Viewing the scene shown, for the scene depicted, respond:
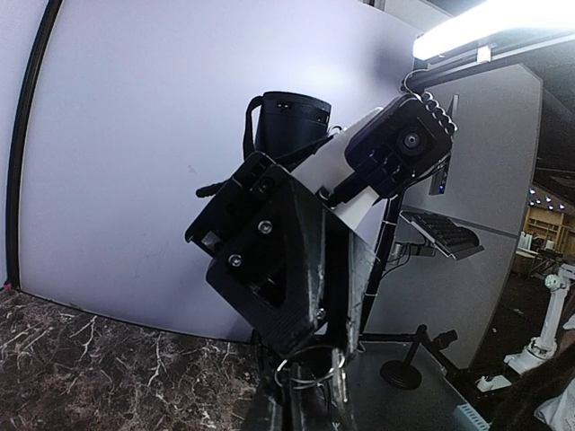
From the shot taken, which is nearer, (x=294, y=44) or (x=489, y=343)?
(x=294, y=44)

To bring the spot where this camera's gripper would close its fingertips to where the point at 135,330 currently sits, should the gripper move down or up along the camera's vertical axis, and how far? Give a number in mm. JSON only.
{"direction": "down", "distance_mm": 216}

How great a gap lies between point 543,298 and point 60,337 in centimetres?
663.1

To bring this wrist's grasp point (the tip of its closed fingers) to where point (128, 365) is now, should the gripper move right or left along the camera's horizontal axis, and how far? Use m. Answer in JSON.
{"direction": "left", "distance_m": 0.309}

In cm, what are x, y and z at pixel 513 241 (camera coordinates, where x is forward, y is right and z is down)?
(114.9, 108.4, 11.6)

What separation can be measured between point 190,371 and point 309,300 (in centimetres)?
58.1

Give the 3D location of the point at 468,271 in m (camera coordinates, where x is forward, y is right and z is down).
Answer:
(1.120, 0.792, 0.229)

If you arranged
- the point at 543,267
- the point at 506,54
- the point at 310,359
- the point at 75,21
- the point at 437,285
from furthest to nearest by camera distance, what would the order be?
1. the point at 543,267
2. the point at 437,285
3. the point at 75,21
4. the point at 506,54
5. the point at 310,359

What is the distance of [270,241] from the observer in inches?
5.65

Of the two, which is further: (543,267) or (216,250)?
(543,267)

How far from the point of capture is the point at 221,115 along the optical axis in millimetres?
685

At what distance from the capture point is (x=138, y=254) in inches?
28.15

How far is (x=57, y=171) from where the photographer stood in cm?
64.5

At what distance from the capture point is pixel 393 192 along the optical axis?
0.508 feet

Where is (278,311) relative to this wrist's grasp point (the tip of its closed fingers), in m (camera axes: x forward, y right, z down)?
(0.016, -0.003, -0.020)

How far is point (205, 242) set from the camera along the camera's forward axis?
6.48 inches

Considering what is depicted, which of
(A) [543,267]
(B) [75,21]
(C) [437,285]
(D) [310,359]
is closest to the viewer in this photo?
(D) [310,359]

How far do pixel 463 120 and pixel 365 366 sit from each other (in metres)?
0.931

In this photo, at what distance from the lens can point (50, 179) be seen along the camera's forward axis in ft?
2.116

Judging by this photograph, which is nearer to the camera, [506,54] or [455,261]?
[506,54]

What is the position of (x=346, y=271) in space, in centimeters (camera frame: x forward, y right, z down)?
(12.2, 2.7, 2.2)

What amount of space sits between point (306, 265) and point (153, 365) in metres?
0.587

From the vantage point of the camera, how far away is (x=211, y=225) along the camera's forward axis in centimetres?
16.4

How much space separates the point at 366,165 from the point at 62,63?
841 millimetres

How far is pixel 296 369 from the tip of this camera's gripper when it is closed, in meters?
0.010

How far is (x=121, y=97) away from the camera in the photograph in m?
0.639

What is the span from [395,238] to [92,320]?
2.660ft
